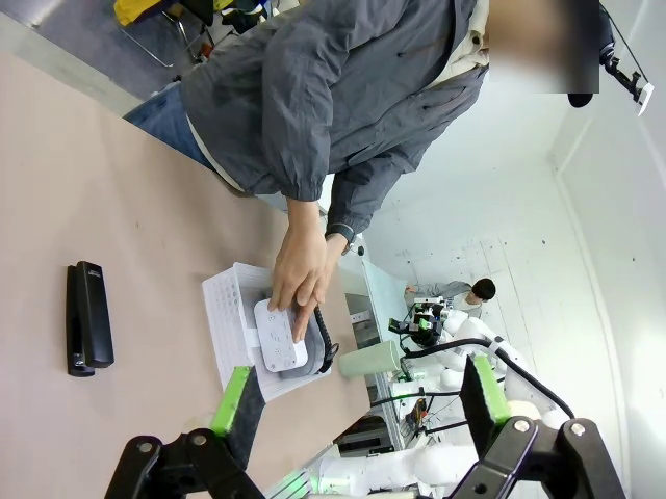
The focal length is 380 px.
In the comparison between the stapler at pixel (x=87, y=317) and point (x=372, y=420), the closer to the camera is the stapler at pixel (x=87, y=317).
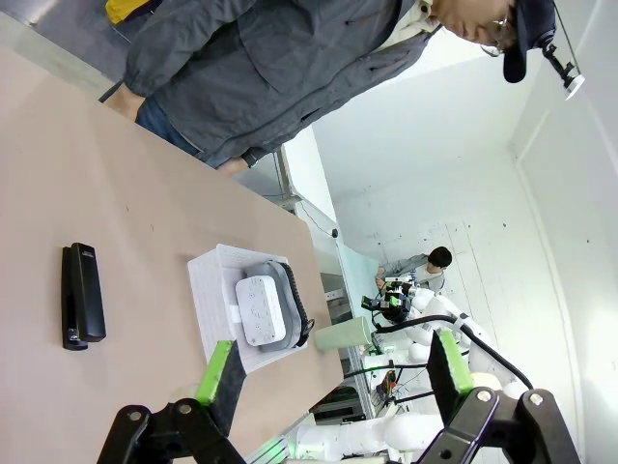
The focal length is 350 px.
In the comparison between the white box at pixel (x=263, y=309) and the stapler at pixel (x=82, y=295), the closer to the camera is the stapler.
